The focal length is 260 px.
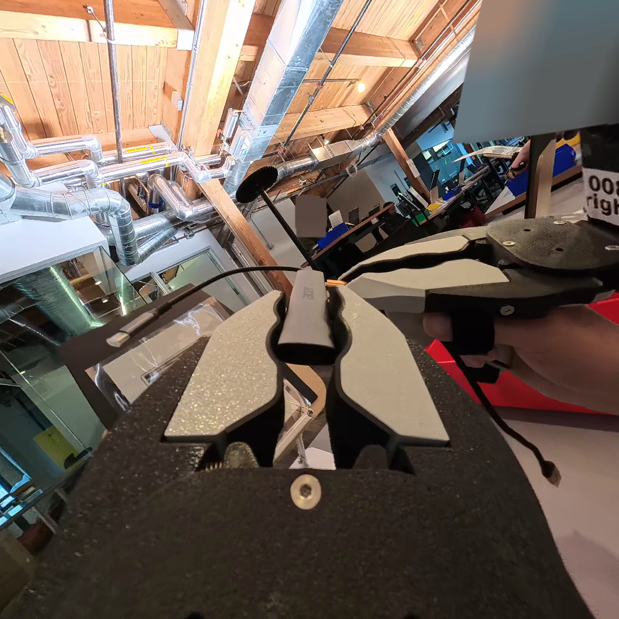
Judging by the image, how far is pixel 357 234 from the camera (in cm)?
274.2

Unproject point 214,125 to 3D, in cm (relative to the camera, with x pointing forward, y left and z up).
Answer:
(269.7, 98.6, 191.3)

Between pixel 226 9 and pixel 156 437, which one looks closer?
pixel 156 437

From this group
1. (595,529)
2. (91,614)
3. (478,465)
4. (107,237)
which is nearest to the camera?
(91,614)

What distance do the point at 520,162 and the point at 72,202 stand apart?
10.741 feet

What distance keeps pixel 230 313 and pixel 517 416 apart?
52.9cm

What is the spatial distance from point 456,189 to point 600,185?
558.8cm

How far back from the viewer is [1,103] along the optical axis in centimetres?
161.3

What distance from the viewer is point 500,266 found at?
5.75 inches

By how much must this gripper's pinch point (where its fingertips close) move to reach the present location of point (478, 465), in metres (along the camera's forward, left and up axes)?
(-0.086, -0.039, -0.043)

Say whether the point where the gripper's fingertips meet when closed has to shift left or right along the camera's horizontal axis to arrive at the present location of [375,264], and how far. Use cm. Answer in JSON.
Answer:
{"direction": "right", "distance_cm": 4.7}

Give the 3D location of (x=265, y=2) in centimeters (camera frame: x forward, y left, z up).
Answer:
(251.5, 42.6, 297.1)

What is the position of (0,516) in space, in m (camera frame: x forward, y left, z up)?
(3.868, 4.608, -3.081)

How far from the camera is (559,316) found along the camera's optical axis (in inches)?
5.53

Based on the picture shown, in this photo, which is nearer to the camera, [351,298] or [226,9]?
[351,298]

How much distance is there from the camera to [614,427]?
0.307 m

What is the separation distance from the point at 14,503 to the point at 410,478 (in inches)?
282.09

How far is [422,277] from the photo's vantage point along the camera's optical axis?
5.90 inches

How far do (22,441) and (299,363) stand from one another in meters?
7.592

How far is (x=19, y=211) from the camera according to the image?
2037 millimetres

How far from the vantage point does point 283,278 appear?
3.332 meters

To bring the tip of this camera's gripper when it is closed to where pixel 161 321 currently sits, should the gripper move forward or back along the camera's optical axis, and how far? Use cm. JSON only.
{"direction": "forward", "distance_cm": 38.1}

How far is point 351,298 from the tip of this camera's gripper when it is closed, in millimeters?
34

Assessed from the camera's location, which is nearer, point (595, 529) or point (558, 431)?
point (595, 529)

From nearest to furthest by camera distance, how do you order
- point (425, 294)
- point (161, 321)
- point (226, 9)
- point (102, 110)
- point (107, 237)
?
1. point (425, 294)
2. point (161, 321)
3. point (226, 9)
4. point (102, 110)
5. point (107, 237)

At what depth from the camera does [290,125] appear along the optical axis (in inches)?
164.99

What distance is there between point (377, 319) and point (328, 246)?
100.08 inches
